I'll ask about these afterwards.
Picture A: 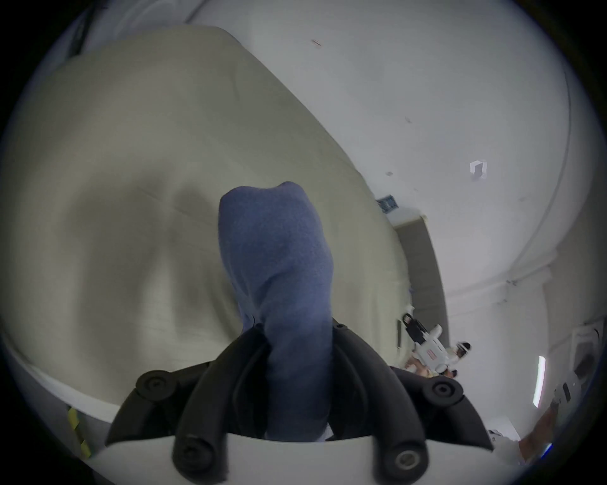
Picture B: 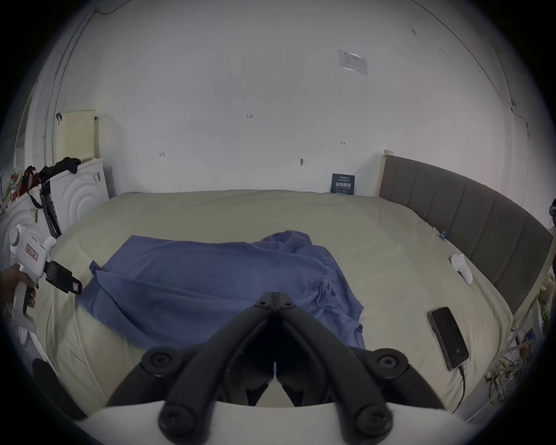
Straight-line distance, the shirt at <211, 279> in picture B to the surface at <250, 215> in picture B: 34cm.
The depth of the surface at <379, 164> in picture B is 102cm.
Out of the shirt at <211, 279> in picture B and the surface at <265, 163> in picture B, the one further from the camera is the surface at <265, 163> in picture B.
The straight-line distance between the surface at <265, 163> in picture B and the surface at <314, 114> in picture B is 46cm.
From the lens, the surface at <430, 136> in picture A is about 84cm away.
